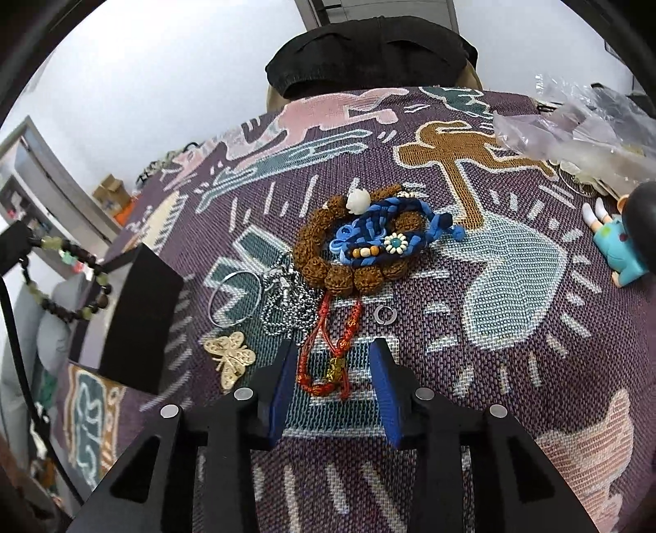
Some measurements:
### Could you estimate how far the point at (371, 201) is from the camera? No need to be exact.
7 inches

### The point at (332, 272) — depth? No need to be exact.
6 inches

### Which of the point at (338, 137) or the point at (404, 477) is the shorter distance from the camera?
the point at (404, 477)

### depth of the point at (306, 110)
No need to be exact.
13 inches

